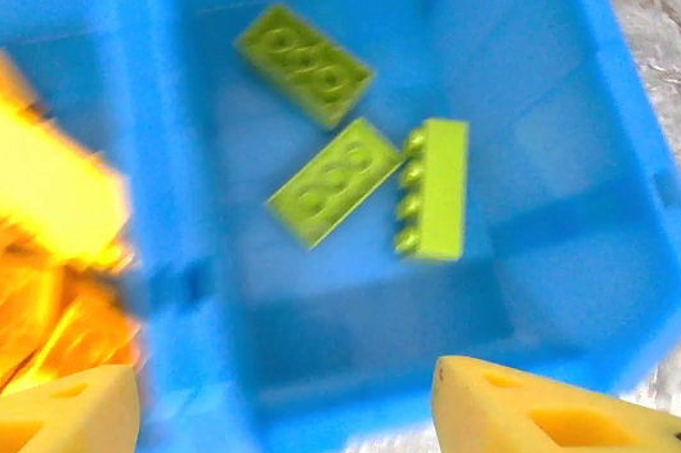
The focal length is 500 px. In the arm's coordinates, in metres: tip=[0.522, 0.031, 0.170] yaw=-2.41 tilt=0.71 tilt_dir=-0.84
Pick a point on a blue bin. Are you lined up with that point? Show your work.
Blue bin: at (290, 353)
Spot straight below the gripper: (284, 352)
Offset right in the image: about 0.002 m
Offset up in the image: about -0.001 m
Image right, in the arm's axes = (cos(yaw), sin(yaw)) = (cos(-2.41), sin(-2.41)) = (-0.744, -0.668)
Image up, in the arm's axes = (-sin(yaw), cos(yaw)) = (0.668, -0.744)
Move = offset right * image right + offset up * image up = 0.002 * (-0.744, -0.668) + (-0.001) * (0.668, -0.744) = (-0.002, -0.001) m
New position = tip + move = (0.522, 0.031) + (-0.002, -0.001) = (0.520, 0.030) m
Length of the move = sqrt((-0.002)^2 + (-0.001)^2) = 0.002 m
Lined up (within 0.02 m)? 0.002 < 0.02, so yes
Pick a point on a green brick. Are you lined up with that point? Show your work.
Green brick: at (316, 71)
Spot straight below the gripper: (284, 352)
Offset right in the image: about 0.018 m
Offset up in the image: about 0.137 m
Image right, in the arm's axes = (cos(yaw), sin(yaw)) = (cos(-2.41), sin(-2.41)) = (-0.744, -0.668)
Image up, in the arm's axes = (-sin(yaw), cos(yaw)) = (0.668, -0.744)
Move = offset right * image right + offset up * image up = 0.018 * (-0.744, -0.668) + 0.137 * (0.668, -0.744) = (0.078, -0.114) m
New position = tip + move = (0.522, 0.031) + (0.078, -0.114) = (0.600, -0.083) m
Length of the move = sqrt(0.078^2 + (-0.114)^2) = 0.138 m
Lined up (within 0.02 m)? 0.138 >= 0.02, so no
